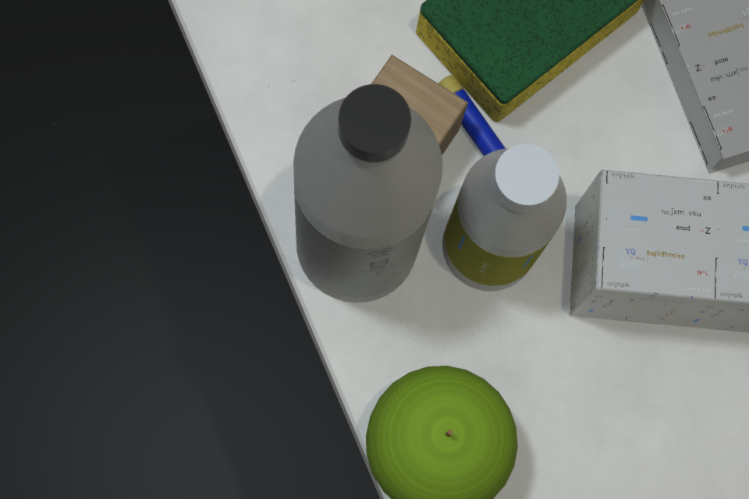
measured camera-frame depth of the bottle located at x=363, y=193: 23.3 in
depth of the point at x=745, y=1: 30.7 in
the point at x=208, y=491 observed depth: 61.6 in
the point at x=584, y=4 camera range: 30.1 in
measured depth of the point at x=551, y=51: 29.8 in
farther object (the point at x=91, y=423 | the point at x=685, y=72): the point at x=91, y=423
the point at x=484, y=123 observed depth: 30.4 in
